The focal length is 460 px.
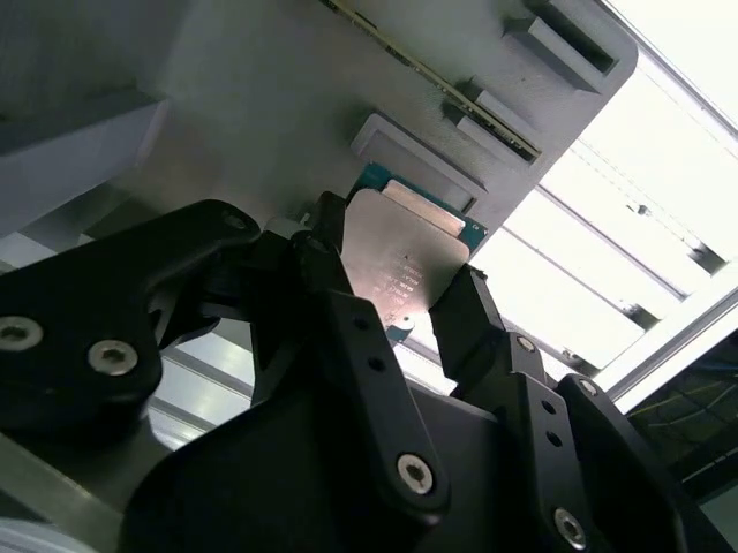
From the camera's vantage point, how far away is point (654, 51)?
0.173 metres

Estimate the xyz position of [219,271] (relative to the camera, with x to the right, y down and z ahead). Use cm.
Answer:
(-3.3, -0.1, 10.1)

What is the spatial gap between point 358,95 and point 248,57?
1.69 inches

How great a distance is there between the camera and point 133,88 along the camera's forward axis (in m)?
0.174

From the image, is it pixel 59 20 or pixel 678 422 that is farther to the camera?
pixel 678 422

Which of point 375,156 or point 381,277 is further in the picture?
point 375,156

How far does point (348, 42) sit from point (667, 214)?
0.159 meters

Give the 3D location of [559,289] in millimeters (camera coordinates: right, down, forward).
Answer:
(94, 8, 222)

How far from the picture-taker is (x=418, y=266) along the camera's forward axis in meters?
0.146

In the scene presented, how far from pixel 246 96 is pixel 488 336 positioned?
12.8 cm

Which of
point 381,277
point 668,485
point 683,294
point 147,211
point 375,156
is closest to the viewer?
point 668,485

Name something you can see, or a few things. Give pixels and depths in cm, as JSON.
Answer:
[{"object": "cpu", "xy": [398, 259], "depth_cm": 14.5}]

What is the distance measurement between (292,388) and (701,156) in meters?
0.202

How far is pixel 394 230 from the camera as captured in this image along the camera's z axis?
0.140m

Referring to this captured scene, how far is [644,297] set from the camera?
22.5 centimetres

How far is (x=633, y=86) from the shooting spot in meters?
0.179

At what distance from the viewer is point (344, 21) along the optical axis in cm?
16.3

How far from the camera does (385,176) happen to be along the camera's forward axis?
0.449 ft
